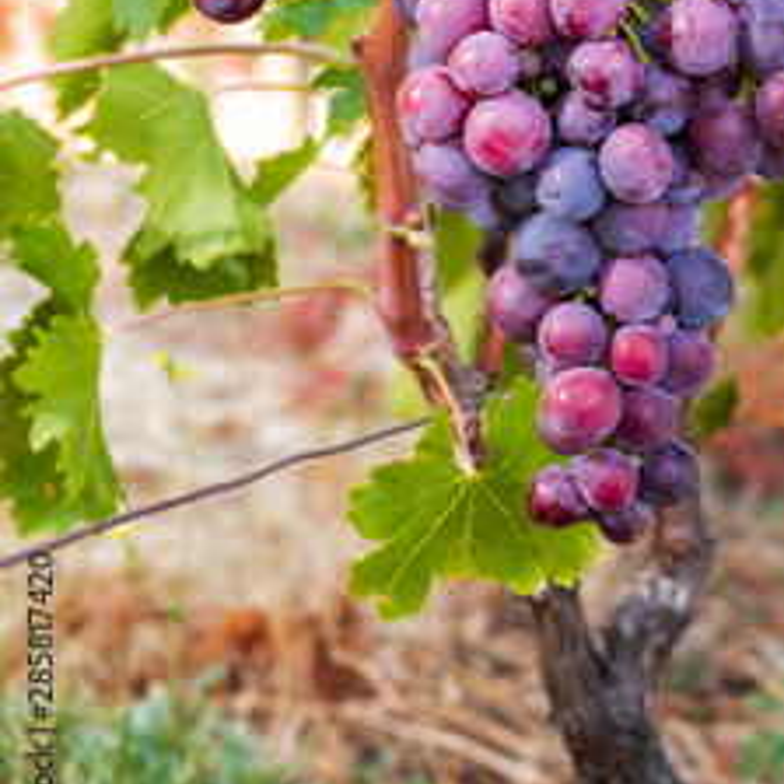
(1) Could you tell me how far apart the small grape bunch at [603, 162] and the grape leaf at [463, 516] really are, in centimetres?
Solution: 16.2 cm
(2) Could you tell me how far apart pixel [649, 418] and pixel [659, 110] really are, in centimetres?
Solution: 9.4 cm
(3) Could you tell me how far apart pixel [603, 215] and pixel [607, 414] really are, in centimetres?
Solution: 5.9 cm
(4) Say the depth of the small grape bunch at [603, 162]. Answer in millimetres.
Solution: 647 mm
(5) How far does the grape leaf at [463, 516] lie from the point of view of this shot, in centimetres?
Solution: 74.1 cm
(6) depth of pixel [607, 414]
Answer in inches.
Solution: 25.7 in
